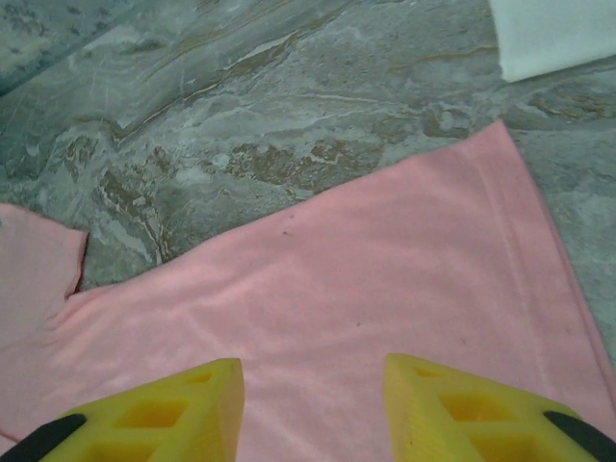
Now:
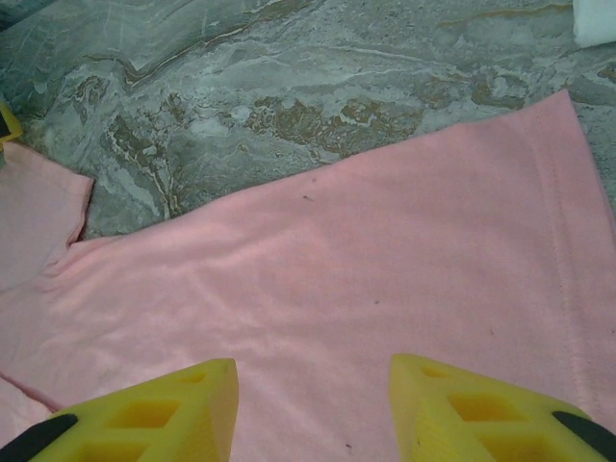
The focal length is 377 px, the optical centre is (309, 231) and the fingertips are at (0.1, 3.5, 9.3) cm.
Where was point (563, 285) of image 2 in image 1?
[519, 291]
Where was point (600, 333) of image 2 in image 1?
[556, 332]
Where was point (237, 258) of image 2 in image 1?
[227, 295]
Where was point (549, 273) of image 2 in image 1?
[506, 282]
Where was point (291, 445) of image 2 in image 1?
out of view
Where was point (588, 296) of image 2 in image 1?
[542, 300]
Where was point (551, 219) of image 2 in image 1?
[503, 233]
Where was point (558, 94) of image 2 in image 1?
[496, 122]
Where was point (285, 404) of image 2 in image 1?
[282, 431]
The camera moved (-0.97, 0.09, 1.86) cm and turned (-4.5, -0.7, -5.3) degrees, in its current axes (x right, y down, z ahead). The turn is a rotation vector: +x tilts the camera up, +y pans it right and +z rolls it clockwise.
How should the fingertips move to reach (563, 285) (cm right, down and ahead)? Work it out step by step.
Match in image 1: (519, 291)
Lens distortion: small
With the camera's turn undone = (519, 291) rotated by (4.5, 0.7, 5.3) degrees = (518, 280)
Shift in x = 518 - 563 = -45 px
Pixels from centre = 518 - 309 = 209 px
Depth = (focal length * move right - pixels from centre * move ahead) / shift = (377 * (-0.97) - 209 * 1.86) / (-45) = (-365.69 - 388.74) / (-45) = -754.43 / (-45) = 16.8 cm
Right of the camera: about 11.5 cm
Down from the camera: about 2.4 cm
Offset = (right, down, depth) - fingertips = (11.5, 2.4, 16.8) - (0.1, 3.5, 9.3) = (11.4, -1.1, 7.5) cm
Would the fingertips close on that exact spot? no
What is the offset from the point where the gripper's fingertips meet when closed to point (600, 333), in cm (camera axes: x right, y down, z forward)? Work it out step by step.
Match in image 1: (556, 332)
Lens distortion: small
With the camera's turn undone = (556, 332) rotated by (4.5, 0.7, 5.3) degrees = (549, 324)
Shift in x = 549 - 600 = -51 px
Pixels from centre = 549 - 309 = 240 px
Depth = (focal length * move right - pixels from centre * move ahead) / shift = (377 * (-0.97) - 240 * 1.86) / (-51) = (-365.69 - 446.4) / (-51) = -812.09 / (-51) = 15.9 cm
Right of the camera: about 12.4 cm
Down from the camera: about 4.4 cm
Offset = (right, down, depth) - fingertips = (12.4, 4.4, 15.9) - (0.1, 3.5, 9.3) = (12.3, 0.9, 6.6) cm
Would the fingertips close on that exact spot? no
